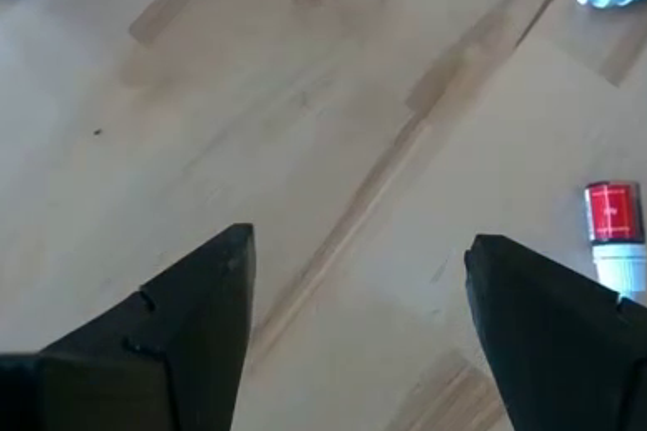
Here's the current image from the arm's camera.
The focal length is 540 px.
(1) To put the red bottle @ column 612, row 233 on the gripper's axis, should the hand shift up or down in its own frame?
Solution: down
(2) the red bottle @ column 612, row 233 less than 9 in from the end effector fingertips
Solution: yes
